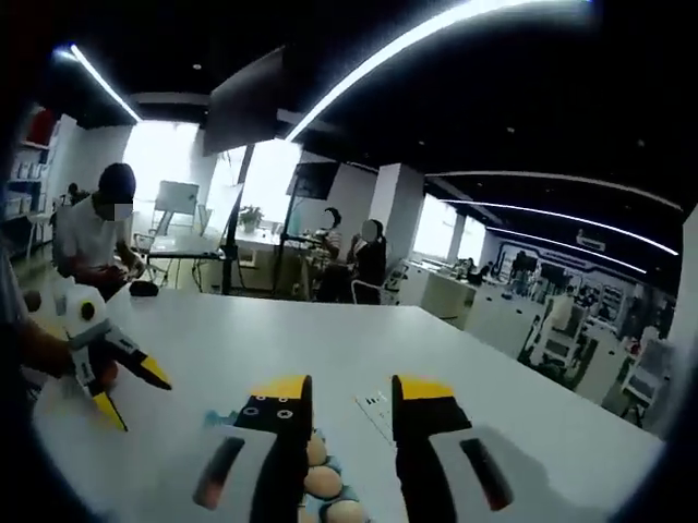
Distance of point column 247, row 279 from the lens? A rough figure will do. Approx. 303 cm
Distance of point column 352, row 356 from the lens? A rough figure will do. Approx. 51 cm
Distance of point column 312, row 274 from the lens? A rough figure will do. Approx. 240 cm
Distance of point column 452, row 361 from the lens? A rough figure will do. Approx. 57 cm
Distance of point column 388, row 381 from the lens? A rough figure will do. Approx. 44 cm
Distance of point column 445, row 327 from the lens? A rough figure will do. Approx. 86 cm
